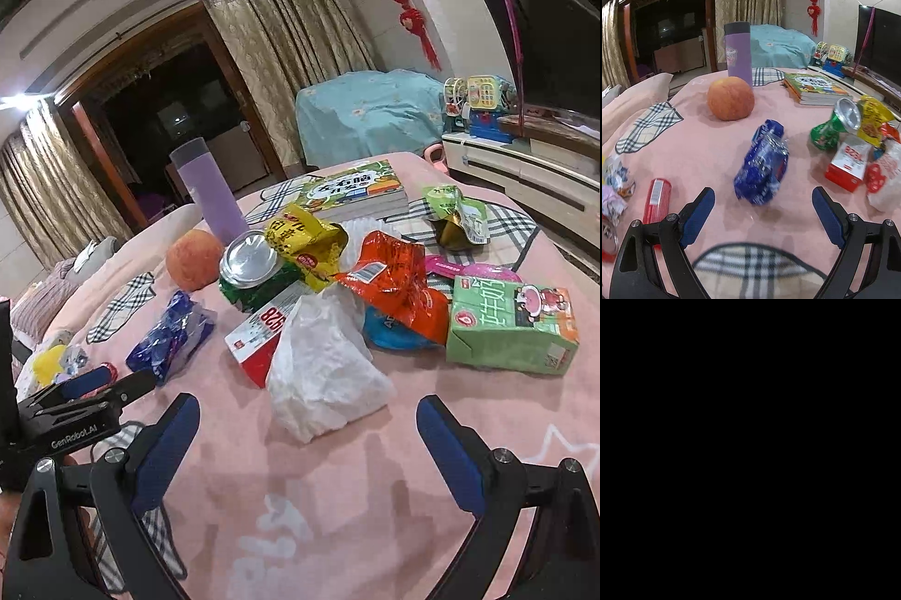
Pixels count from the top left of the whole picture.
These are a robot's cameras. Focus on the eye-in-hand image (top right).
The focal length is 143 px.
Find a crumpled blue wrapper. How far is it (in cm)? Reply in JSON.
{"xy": [763, 168], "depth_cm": 13.5}
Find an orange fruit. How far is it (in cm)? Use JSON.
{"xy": [730, 100], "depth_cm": 23.9}
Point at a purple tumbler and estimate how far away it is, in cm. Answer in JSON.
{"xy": [738, 52], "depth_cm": 27.2}
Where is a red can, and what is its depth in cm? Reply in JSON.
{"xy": [656, 197], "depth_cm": 12.6}
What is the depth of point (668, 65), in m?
2.397
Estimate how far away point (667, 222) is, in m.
0.061
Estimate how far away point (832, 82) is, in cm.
37.8
